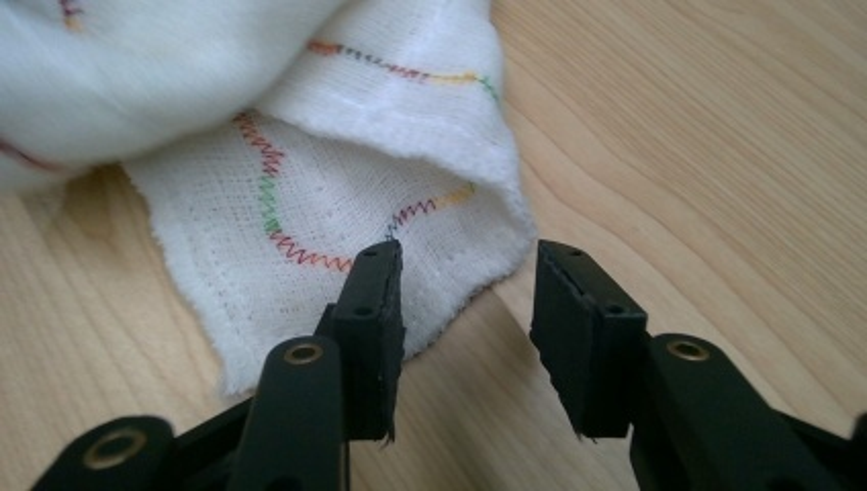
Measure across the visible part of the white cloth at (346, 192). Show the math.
Physical size ≈ 9.2 cm
Edge pixels: (169, 269), (504, 124)
Apparent size = √((504 - 169)² + (269 - 124)²) = 365 px
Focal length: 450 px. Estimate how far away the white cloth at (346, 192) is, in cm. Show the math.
Distance from the camera = focal length × physical size / apparent size = 450 × 9.2 / 365 = 11.3 cm
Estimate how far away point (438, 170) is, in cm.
10.4
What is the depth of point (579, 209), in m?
0.13
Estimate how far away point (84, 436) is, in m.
0.05
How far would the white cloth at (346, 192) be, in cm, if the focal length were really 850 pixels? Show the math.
Distance from the camera = focal length × physical size / apparent size = 850 × 9.2 / 365 = 21.4 cm
